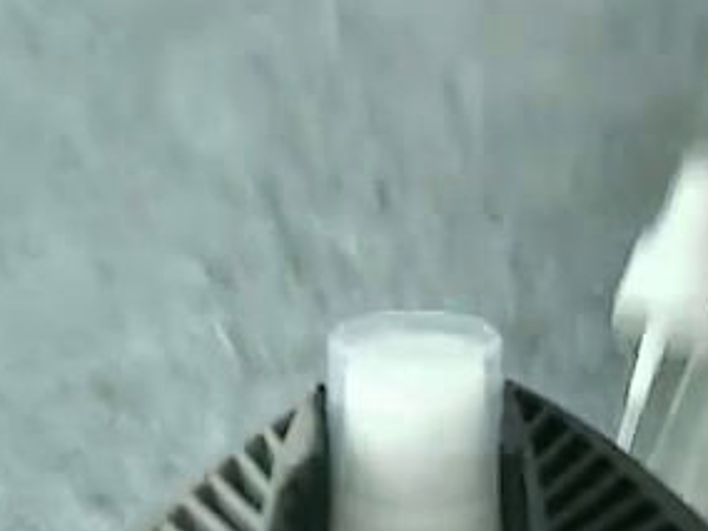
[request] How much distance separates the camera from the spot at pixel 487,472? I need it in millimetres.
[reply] 126mm
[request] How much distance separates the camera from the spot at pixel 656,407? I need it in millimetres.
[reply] 273mm
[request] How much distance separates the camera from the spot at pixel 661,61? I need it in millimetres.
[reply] 305mm
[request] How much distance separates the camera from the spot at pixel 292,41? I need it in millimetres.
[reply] 323mm
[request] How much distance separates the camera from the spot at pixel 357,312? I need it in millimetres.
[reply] 294mm
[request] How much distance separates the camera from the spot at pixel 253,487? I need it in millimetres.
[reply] 118mm
